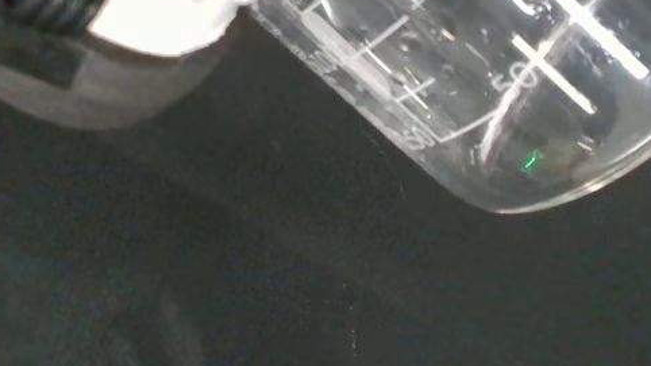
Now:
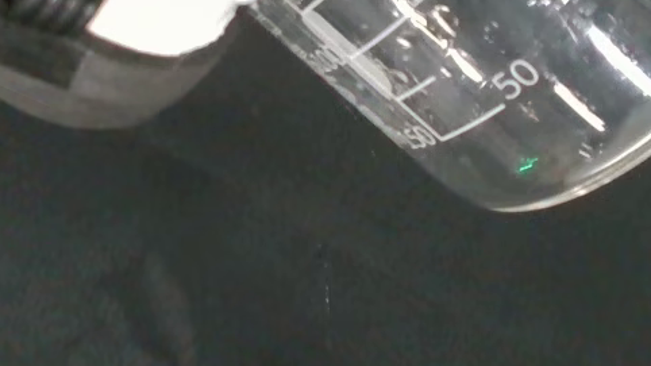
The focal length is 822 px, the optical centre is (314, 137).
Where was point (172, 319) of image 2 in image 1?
[187, 362]
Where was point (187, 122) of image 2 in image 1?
[203, 155]
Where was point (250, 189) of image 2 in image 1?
[270, 225]
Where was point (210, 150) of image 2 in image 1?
[227, 185]
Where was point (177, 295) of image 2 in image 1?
[193, 336]
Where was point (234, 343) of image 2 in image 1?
out of view
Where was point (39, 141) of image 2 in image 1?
[52, 175]
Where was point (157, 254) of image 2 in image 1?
[172, 293]
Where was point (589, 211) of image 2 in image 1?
[639, 252]
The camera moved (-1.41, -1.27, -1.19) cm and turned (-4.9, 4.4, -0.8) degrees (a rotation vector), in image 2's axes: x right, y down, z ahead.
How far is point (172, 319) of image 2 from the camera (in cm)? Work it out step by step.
Same point in image 1: (187, 362)
Lens distortion: small
Corrected for the turn = (187, 362) rotated by (4.9, -4.4, 0.8) degrees = (122, 289)
Parallax in x = 122 - 172 = -50 px
Pixels from centre = 122 - 314 = -192 px
Depth = (focal length * move right - pixels from centre * move ahead) / parallax = (822 * (-1.41) - (-192) * (-1.19)) / (-50) = (-1159.02 - 228.48) / (-50) = -1387.5 / (-50) = 27.8 cm
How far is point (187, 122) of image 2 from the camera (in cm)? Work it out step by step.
Same point in image 1: (203, 155)
Lens distortion: small
Corrected for the turn = (203, 155) rotated by (4.9, -4.4, 0.8) degrees = (138, 82)
Parallax in x = 138 - 187 = -49 px
Pixels from centre = 138 - 314 = -176 px
Depth = (focal length * move right - pixels from centre * move ahead) / parallax = (822 * (-1.41) - (-176) * (-1.19)) / (-49) = (-1159.02 - 209.44) / (-49) = -1368.46 / (-49) = 27.9 cm
